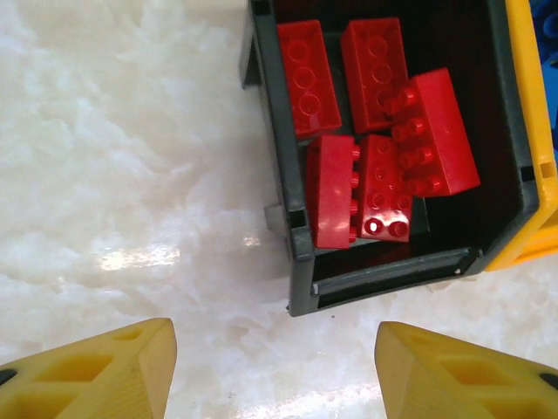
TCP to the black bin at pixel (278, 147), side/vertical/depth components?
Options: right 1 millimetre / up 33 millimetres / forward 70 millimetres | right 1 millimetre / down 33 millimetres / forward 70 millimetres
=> right 1 millimetre / up 33 millimetres / forward 70 millimetres
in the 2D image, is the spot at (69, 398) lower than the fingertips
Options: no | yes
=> yes
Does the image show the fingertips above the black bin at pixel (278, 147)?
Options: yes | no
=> no
